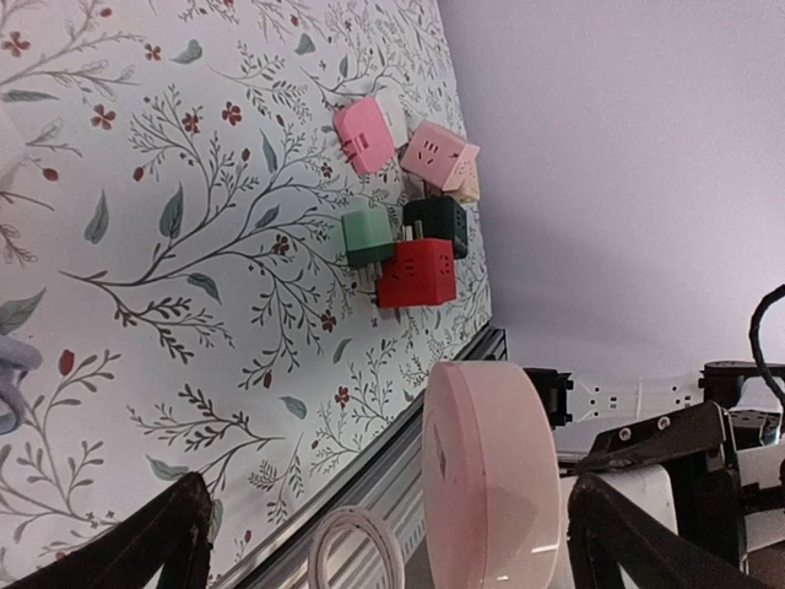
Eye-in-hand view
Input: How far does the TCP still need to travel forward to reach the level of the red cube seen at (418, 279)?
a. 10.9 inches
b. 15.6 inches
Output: a.
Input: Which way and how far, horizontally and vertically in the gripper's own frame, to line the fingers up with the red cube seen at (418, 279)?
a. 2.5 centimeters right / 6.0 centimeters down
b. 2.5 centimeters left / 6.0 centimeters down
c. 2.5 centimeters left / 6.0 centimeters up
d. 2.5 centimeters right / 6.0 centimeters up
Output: a.
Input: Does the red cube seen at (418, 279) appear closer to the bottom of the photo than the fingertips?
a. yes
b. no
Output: b.
